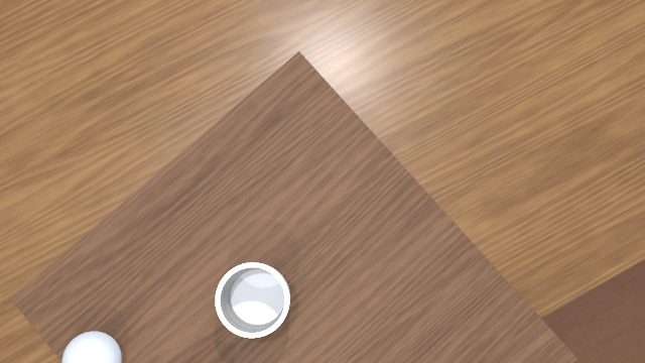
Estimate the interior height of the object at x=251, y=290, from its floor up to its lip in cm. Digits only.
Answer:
5.5
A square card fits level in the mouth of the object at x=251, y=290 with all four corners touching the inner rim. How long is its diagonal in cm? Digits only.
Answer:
5.8
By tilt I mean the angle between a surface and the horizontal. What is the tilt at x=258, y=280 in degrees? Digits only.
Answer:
0
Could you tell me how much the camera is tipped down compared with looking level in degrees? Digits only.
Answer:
83
